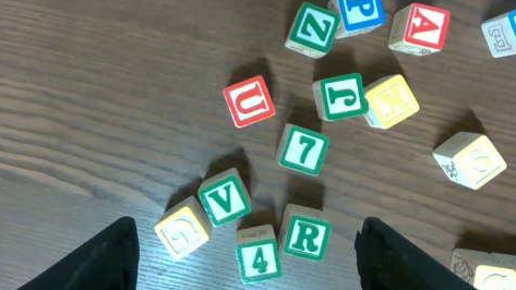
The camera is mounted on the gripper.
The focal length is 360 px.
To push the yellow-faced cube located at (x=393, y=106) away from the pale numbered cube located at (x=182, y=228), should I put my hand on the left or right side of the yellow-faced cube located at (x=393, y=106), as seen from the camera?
left
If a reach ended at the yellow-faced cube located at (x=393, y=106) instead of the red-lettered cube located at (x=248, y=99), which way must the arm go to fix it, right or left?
left
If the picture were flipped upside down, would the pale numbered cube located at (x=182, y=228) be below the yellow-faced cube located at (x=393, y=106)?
no
